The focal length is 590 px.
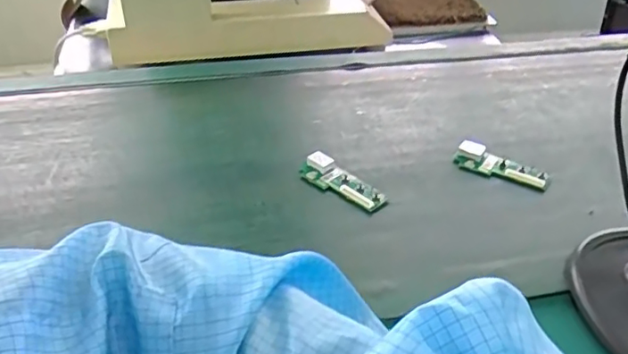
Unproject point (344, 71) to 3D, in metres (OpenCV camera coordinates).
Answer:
(0.043, -0.148, 0.832)

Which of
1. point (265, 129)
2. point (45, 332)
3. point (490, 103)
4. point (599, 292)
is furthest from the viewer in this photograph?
point (490, 103)

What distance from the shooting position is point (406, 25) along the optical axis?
1.055 meters

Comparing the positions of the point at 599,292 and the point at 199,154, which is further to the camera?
the point at 199,154

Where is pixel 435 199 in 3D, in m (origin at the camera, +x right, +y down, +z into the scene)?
(0.123, 0.023, 0.596)

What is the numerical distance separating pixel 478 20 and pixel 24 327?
1.028 metres

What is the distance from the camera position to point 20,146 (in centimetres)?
65.5

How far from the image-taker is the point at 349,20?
100.0 centimetres

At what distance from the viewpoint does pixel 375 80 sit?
808 millimetres

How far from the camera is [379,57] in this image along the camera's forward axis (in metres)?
0.882

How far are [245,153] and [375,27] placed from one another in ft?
1.497

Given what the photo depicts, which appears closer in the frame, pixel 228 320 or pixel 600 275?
pixel 228 320

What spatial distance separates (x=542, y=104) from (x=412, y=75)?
17.6 centimetres

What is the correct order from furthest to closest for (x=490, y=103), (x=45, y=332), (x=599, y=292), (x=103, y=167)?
(x=490, y=103) → (x=103, y=167) → (x=599, y=292) → (x=45, y=332)

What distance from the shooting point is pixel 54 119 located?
0.701 meters

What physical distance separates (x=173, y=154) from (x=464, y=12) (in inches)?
26.71

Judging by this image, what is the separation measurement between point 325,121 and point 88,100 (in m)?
0.297

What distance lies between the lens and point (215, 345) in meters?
0.238

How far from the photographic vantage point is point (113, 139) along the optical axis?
677mm

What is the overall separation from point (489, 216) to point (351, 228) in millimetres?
135

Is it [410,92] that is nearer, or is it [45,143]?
[45,143]

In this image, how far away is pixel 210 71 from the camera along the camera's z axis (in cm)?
83.3

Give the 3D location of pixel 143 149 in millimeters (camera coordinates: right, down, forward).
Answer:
(-190, -30, 657)
